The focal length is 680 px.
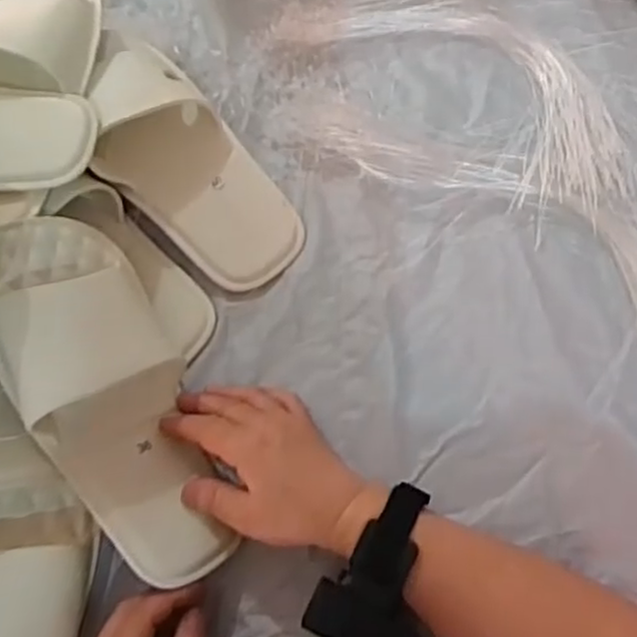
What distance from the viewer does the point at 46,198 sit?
1.793 ft

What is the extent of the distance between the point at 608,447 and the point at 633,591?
92mm

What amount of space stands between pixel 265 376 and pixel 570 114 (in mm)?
344

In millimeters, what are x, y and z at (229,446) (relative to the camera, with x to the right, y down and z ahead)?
(-55, 80, 481)

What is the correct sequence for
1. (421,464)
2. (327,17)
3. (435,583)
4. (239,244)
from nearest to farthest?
(435,583) → (421,464) → (239,244) → (327,17)

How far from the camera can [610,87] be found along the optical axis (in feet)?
1.900

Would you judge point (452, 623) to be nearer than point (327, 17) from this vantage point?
Yes

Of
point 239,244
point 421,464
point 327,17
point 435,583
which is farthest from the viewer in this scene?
point 327,17

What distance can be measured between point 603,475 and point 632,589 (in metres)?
0.073

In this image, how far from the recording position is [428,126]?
0.598 m

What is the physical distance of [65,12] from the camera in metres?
0.575

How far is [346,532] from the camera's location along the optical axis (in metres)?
0.451

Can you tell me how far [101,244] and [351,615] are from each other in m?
0.319

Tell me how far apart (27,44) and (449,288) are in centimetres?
38.6

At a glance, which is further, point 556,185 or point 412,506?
point 556,185

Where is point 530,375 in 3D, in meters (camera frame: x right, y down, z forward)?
(0.163, 0.043, 0.517)

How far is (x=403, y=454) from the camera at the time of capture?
1.671 feet

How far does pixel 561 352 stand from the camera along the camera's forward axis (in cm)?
51.8

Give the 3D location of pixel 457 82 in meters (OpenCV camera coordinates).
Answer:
(0.132, -0.225, 0.615)

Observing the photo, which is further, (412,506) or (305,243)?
(305,243)

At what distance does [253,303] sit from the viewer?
0.573 meters

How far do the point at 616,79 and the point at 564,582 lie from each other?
432mm

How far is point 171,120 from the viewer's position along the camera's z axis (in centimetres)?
60.4
